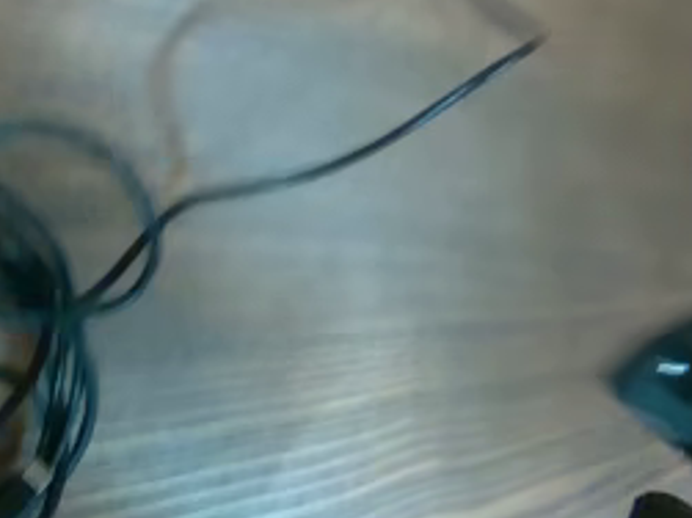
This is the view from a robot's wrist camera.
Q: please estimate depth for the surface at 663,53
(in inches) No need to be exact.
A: roughly 22 in
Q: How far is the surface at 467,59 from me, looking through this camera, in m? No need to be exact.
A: roughly 0.40 m
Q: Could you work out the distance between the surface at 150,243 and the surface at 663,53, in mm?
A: roughly 384 mm
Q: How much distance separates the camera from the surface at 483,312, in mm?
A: roughly 455 mm
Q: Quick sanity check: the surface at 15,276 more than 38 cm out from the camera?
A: no
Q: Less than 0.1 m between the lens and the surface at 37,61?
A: no
